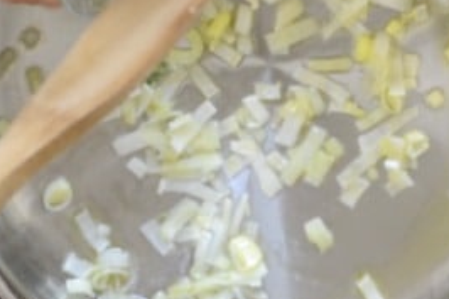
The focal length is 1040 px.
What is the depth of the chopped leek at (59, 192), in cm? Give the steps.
Opposite edges: (57, 177), (57, 211)
Real size ≈ 2.7 cm
Apparent size = 211 - 177 = 34 px
Distance from the camera = focal length × real size / apparent size = 1040 × 2.7 / 34 = 82.6 cm
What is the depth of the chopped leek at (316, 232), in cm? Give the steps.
Opposite edges: (308, 220), (329, 248)
Real size ≈ 2.8 cm
Apparent size = √((329 - 308)² + (248 - 220)²) = 35 px
Distance from the camera = focal length × real size / apparent size = 1040 × 2.8 / 35 = 83.2 cm
